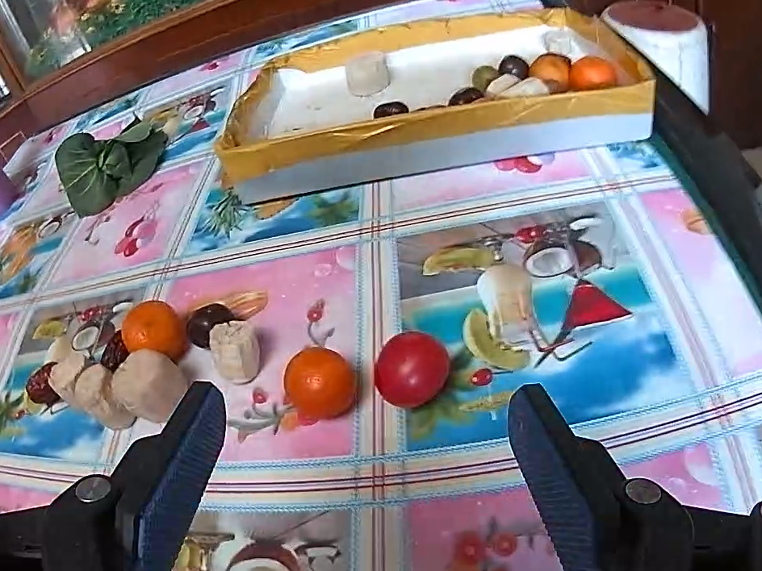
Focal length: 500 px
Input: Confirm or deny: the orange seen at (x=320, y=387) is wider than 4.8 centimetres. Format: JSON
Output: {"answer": false}
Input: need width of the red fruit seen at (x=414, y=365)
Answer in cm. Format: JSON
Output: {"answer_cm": 3}
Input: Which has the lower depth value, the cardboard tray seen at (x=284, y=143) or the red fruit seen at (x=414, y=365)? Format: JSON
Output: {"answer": "red fruit"}
